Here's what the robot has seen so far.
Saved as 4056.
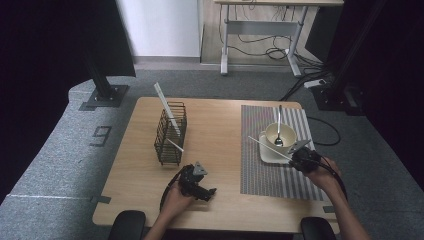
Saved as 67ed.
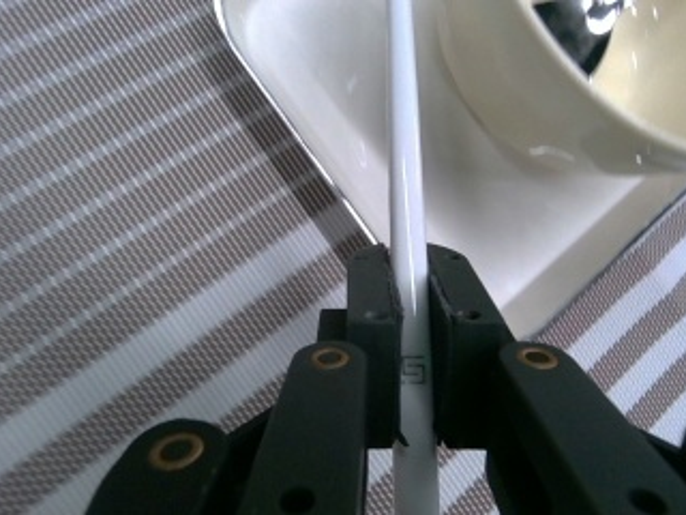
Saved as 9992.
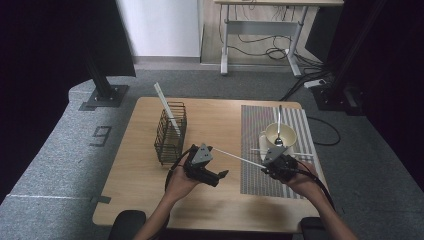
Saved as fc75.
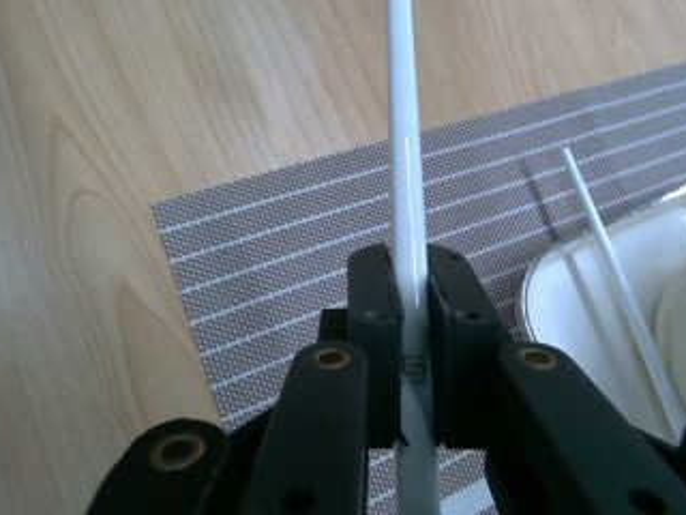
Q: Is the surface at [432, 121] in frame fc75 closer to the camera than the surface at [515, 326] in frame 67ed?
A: no
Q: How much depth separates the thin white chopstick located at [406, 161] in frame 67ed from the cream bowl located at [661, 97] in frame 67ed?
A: 6.1cm
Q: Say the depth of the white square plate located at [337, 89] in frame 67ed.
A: 15.7cm
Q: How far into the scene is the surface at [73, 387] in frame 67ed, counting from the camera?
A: 13.1cm
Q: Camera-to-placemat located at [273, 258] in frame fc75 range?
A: 19.4cm
